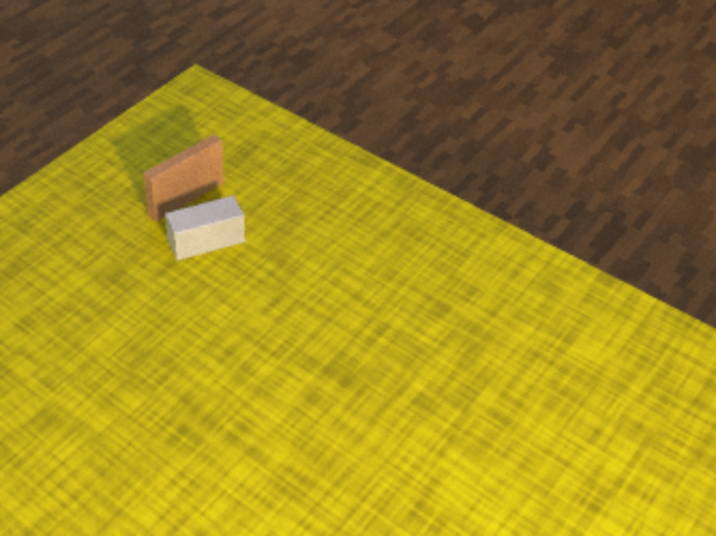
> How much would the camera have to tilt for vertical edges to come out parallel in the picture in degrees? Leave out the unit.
47
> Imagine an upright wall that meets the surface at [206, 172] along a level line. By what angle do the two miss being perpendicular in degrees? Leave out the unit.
90
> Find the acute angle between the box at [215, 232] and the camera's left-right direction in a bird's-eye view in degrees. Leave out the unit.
25
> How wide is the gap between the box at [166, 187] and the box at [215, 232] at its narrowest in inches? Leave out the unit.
1.0
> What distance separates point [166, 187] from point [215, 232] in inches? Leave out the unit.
2.5
